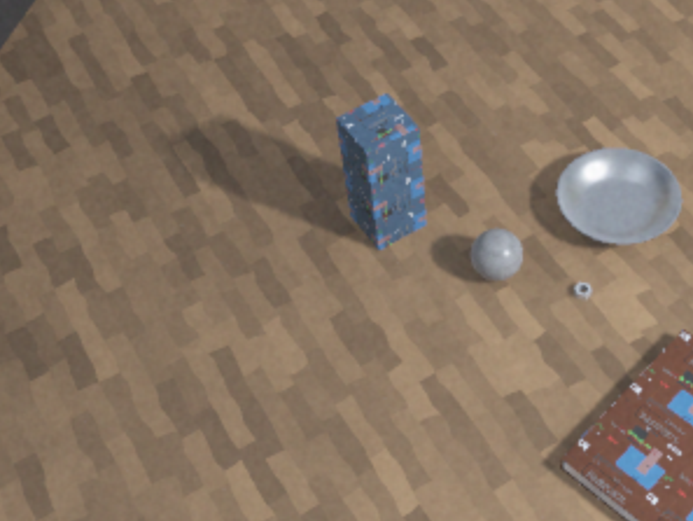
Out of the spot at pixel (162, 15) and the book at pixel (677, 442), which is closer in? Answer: The book at pixel (677, 442).
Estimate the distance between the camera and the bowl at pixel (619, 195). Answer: 1.53 m.
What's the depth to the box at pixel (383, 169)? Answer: 1.40 m.
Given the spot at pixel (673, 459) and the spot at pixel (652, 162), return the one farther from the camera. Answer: The spot at pixel (652, 162).
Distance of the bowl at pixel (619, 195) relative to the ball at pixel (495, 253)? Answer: 0.23 m.
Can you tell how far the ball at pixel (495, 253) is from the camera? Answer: 1.42 m.
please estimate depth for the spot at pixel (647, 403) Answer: 1.32 m.
